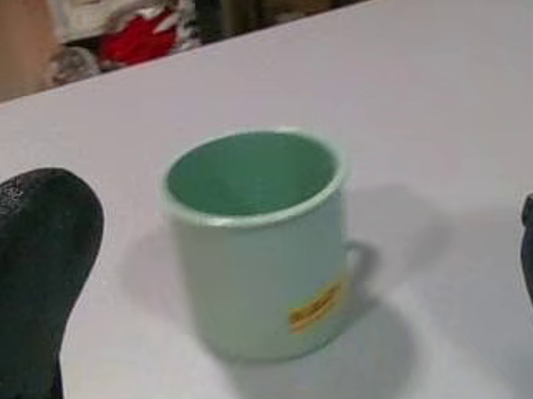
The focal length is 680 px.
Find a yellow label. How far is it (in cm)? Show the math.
Location: (316, 307)
Endpoints: (291, 326), (347, 285)
Size in pixels = sqrt((347 - 291)^2 + (326 - 285)^2) = 69 px
True size: about 3.2 cm
Depth = focal length * true size / size in pixels = 680 * 3.2 / 69 = 31.5 cm
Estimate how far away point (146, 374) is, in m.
0.308
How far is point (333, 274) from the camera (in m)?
0.294
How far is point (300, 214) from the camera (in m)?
0.270
